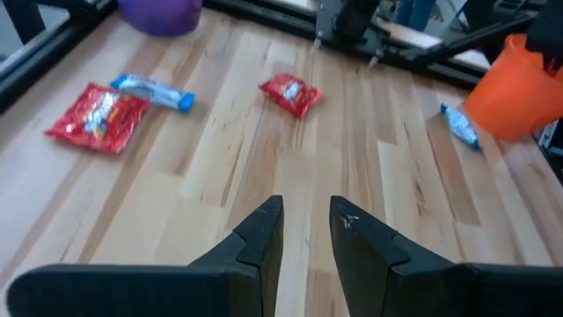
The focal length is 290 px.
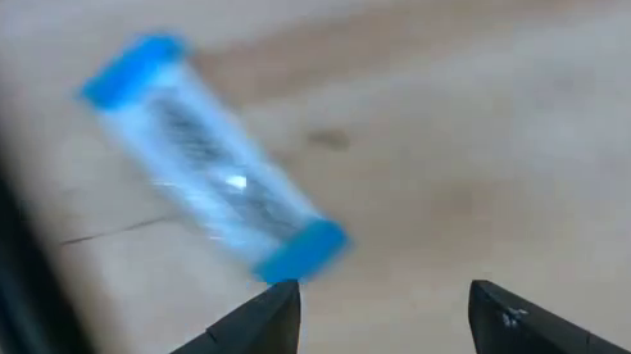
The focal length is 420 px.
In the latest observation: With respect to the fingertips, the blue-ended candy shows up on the left side of the frame.
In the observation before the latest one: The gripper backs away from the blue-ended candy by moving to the left.
